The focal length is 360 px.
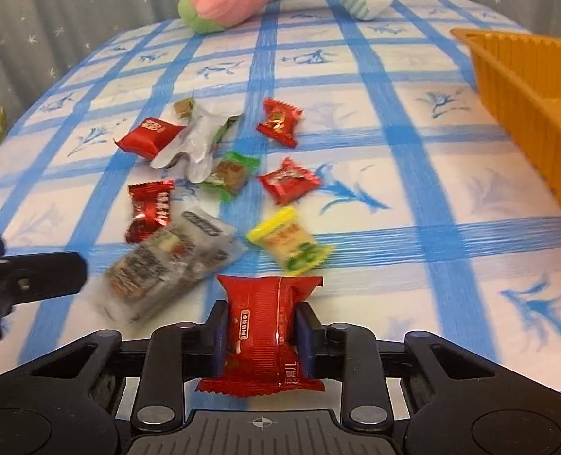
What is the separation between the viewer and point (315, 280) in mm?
146

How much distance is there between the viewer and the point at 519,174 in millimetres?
223

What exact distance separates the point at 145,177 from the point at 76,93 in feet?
0.941

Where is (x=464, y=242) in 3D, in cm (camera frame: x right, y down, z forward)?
(10.6, 0.9, 19.1)

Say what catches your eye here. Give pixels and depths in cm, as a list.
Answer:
- blue-checked cloth (409, 188): 22.7 cm
- red snack packet (259, 300): 12.6 cm

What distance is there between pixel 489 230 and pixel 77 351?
0.700 ft

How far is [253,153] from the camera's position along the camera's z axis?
0.272 m

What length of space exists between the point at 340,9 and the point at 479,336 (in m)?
0.583

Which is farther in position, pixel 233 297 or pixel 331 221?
pixel 331 221

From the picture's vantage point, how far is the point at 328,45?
1.341 feet

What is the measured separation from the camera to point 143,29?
2.103 ft

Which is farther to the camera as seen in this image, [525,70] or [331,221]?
[525,70]

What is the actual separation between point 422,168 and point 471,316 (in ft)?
0.380

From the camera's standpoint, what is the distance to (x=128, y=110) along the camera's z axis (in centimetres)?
36.2

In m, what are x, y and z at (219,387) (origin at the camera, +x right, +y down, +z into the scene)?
(-0.020, 0.056, 0.117)

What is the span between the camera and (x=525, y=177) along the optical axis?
0.723 ft

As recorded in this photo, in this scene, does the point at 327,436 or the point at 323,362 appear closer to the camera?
the point at 327,436

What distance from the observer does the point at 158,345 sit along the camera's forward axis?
0.081 meters
